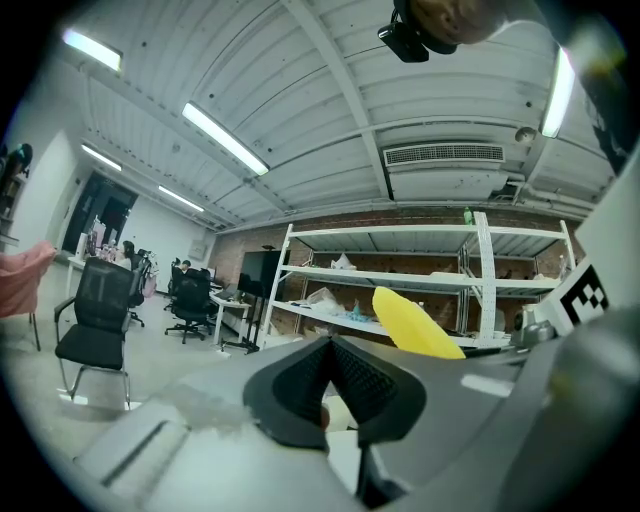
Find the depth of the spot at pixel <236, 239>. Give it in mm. Around 3580 millimetres
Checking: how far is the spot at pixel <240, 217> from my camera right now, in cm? Around 371.7 centimetres
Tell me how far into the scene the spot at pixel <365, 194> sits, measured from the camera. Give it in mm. Around 2163 millimetres
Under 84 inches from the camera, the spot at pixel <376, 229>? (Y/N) Y
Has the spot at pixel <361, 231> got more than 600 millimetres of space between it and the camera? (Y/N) Y
